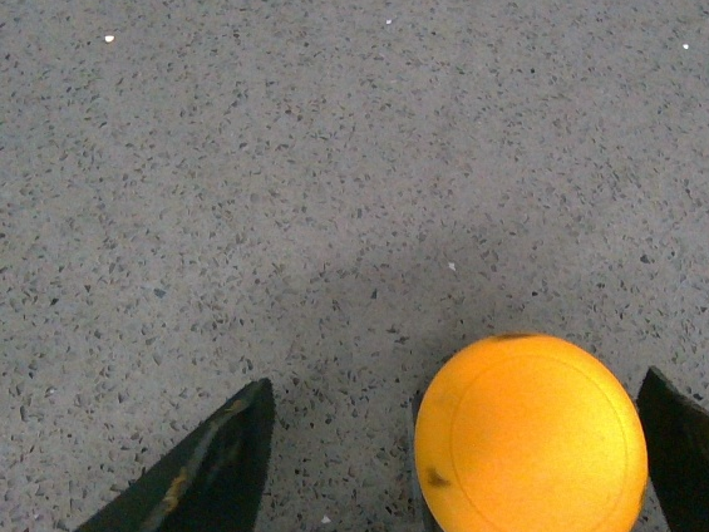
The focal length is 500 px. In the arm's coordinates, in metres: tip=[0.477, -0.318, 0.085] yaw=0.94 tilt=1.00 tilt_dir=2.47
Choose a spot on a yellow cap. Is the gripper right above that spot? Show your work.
Yellow cap: at (530, 452)
Spot straight below the gripper: (444, 391)
Error right in the picture ≈ 0.009 m
Error up in the picture ≈ -0.014 m
Picture right, in the arm's axes = (cos(yaw), sin(yaw)) = (cos(0.94), sin(0.94)) = (0.590, 0.808)
Picture up, in the arm's axes = (-sin(yaw), cos(yaw)) = (-0.808, 0.590)
Move = error right * picture right + error up * picture up = 0.009 * (0.590, 0.808) + (-0.014) * (-0.808, 0.590) = (0.017, -0.001) m
Target = tip + move = (0.477, -0.318) + (0.017, -0.001) = (0.494, -0.319) m
Length of the move = sqrt(0.017^2 + (-0.001)^2) = 0.017 m
Lined up (within 0.02 m)? 0.017 < 0.02, so yes
